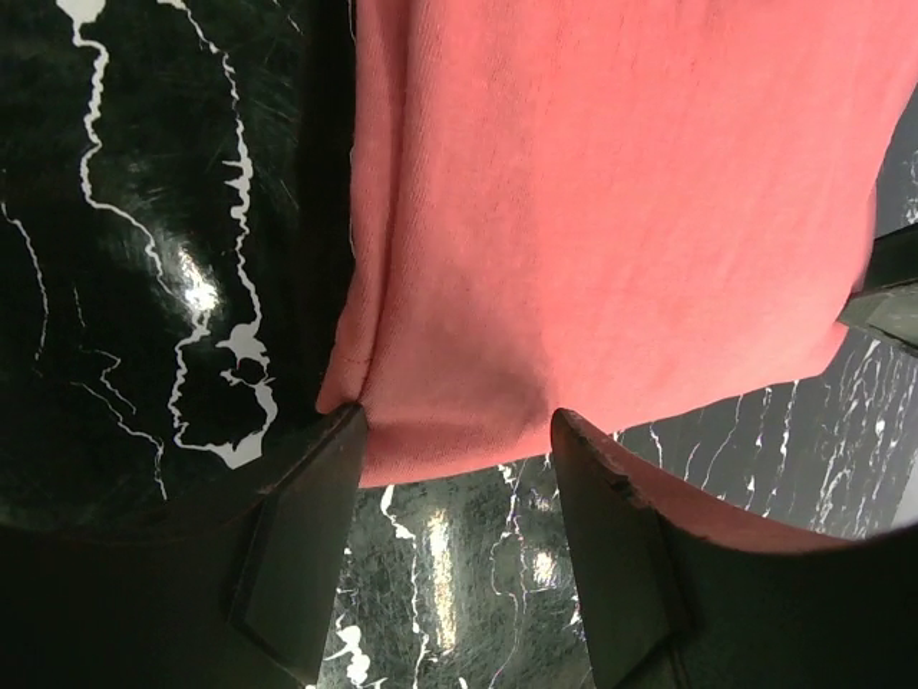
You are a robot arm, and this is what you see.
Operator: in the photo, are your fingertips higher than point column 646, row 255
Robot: no
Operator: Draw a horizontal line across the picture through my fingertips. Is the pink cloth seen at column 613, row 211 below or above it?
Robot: above
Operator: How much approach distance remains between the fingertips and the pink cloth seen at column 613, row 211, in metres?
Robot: around 0.038 m
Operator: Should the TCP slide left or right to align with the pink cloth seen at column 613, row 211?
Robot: right
